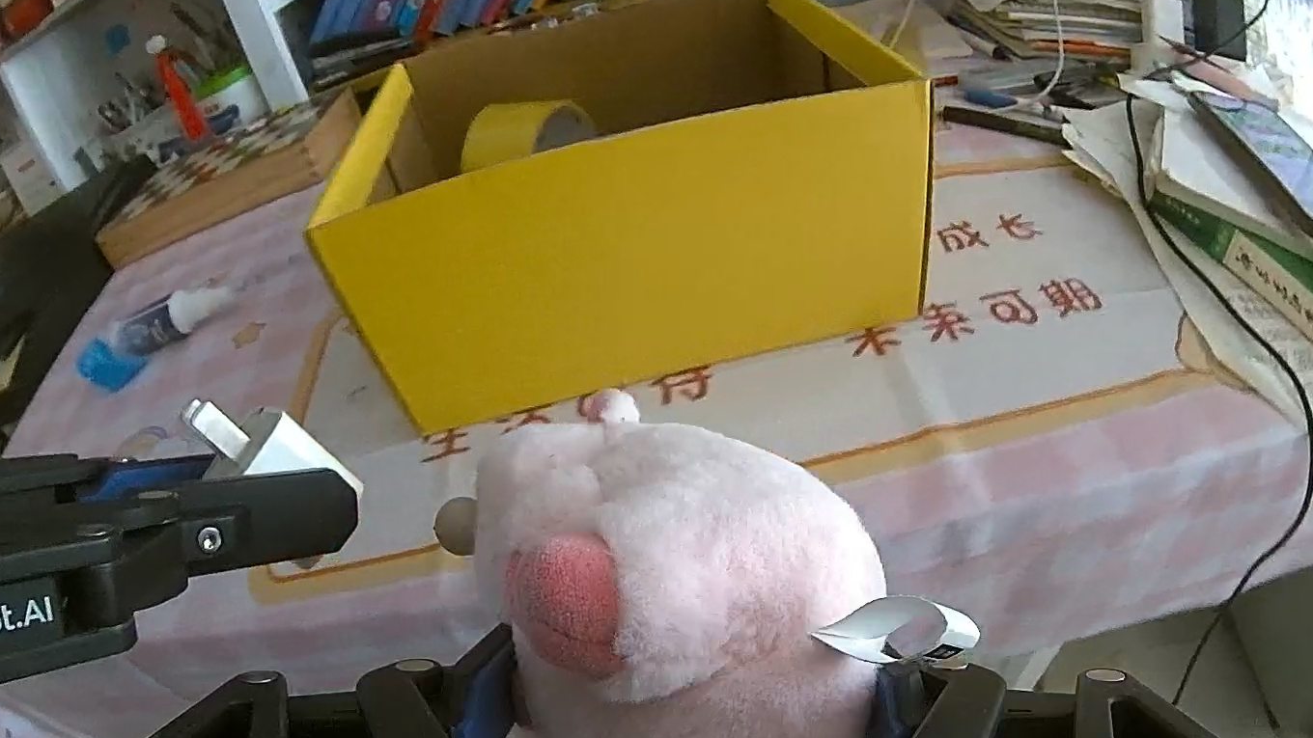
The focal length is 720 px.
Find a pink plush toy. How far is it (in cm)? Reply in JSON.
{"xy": [666, 567], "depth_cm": 9.0}
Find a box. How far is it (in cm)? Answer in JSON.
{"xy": [746, 206], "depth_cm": 26.1}
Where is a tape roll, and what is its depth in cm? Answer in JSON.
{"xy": [505, 132], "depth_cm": 33.7}
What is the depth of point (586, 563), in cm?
8.9
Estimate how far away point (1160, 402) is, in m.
0.268
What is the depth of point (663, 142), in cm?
23.3
